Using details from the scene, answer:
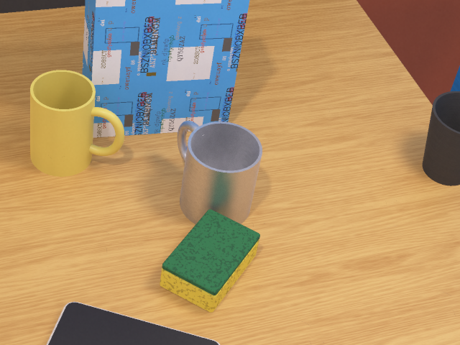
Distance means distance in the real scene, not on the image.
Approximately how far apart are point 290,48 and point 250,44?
0.054m

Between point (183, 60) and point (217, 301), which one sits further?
point (183, 60)

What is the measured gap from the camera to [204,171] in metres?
1.022

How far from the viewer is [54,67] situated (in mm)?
1234

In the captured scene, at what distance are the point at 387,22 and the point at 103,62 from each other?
1928 mm

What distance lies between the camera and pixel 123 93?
111.6 centimetres

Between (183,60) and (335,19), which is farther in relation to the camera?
(335,19)

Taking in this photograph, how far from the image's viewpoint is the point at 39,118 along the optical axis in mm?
1051

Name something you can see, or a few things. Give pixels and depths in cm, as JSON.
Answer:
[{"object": "mug", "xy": [213, 182], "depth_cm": 102.7}]

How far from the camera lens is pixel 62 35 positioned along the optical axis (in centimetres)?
128.1

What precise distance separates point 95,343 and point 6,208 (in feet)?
0.662

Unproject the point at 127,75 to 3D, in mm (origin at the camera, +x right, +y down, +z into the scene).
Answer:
(-112, -106, 1099)

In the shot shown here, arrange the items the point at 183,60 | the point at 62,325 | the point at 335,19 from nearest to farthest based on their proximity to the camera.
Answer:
1. the point at 62,325
2. the point at 183,60
3. the point at 335,19

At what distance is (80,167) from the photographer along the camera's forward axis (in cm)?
110.4

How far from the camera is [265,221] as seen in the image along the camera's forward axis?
1093 millimetres

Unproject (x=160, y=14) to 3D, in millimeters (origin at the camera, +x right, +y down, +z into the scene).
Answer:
(-73, -165, 1052)

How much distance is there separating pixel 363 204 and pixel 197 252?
0.229 metres

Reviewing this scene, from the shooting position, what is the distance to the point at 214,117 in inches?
46.28
